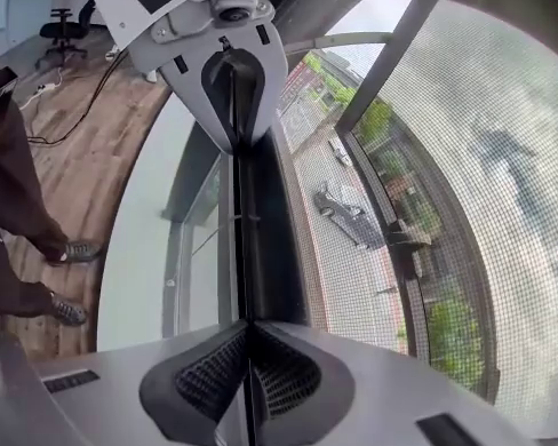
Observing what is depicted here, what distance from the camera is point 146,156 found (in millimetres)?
905

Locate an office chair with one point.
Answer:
[65,25]

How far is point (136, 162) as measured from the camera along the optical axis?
0.842 metres

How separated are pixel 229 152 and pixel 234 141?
0.013m

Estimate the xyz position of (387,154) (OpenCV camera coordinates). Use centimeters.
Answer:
(26.2, -16.3, 38.1)

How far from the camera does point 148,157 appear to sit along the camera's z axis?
90.5 centimetres

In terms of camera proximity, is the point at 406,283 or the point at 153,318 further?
the point at 153,318

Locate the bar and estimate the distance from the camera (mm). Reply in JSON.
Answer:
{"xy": [258, 227], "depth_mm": 133}

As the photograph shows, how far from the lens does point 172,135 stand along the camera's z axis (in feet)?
3.592

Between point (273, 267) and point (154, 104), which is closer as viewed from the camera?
point (273, 267)

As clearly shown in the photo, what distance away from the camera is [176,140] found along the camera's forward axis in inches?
43.26

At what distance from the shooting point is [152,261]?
72.0 cm

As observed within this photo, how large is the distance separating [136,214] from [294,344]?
1.030 metres

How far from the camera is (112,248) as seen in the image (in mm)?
605

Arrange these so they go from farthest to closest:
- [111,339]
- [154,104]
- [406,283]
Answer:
[154,104] > [111,339] > [406,283]

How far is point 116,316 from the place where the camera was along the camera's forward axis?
1.682ft

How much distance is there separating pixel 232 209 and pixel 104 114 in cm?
182.0

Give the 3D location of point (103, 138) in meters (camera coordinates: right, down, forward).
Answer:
(-1.253, -0.662, 0.815)

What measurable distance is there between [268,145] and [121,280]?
36.10 inches
